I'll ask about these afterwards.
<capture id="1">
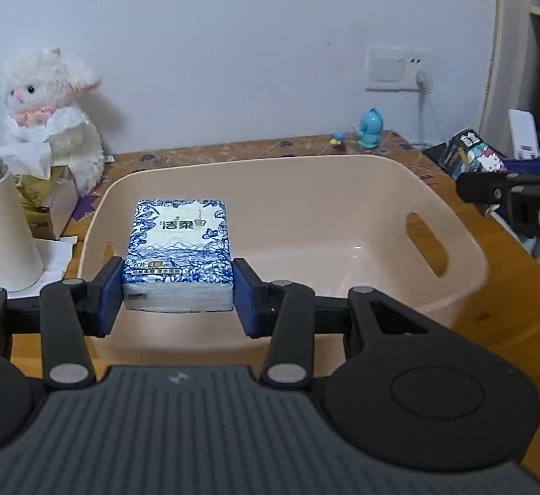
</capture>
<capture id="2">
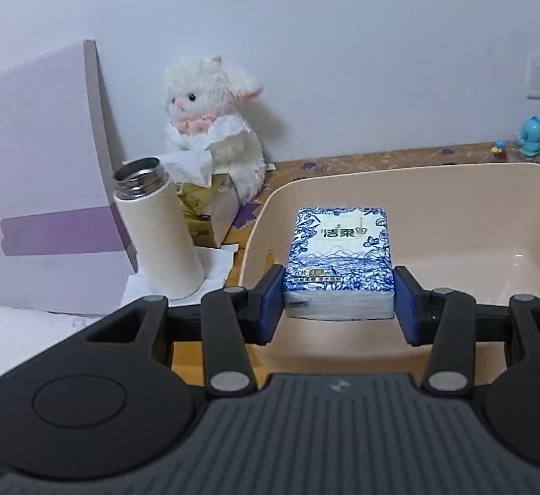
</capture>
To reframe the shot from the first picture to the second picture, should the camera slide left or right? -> left
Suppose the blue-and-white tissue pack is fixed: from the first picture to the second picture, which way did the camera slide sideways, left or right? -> left
